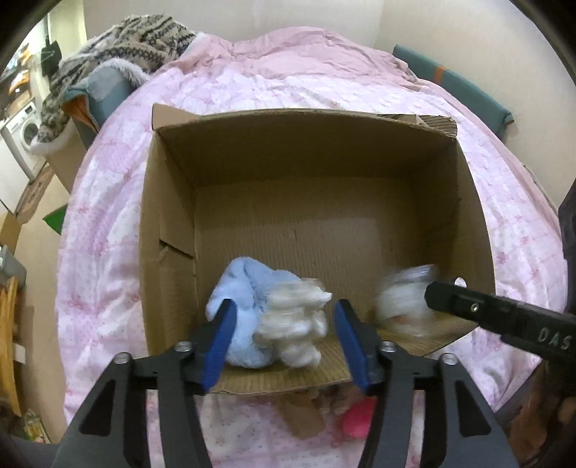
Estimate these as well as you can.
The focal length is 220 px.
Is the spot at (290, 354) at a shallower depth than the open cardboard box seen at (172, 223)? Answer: Yes
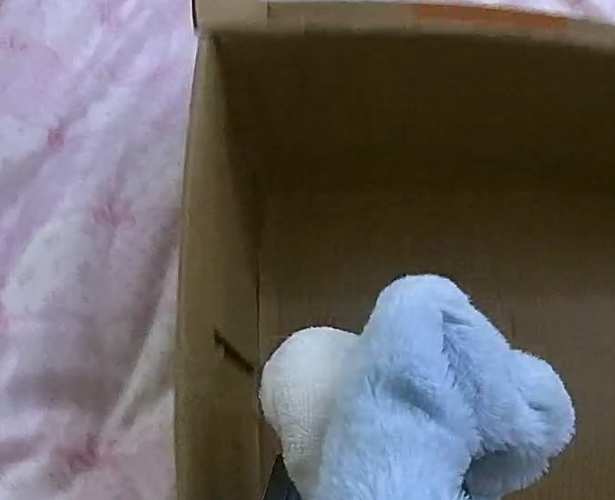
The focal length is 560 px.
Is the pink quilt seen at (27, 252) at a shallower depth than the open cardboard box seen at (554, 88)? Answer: No
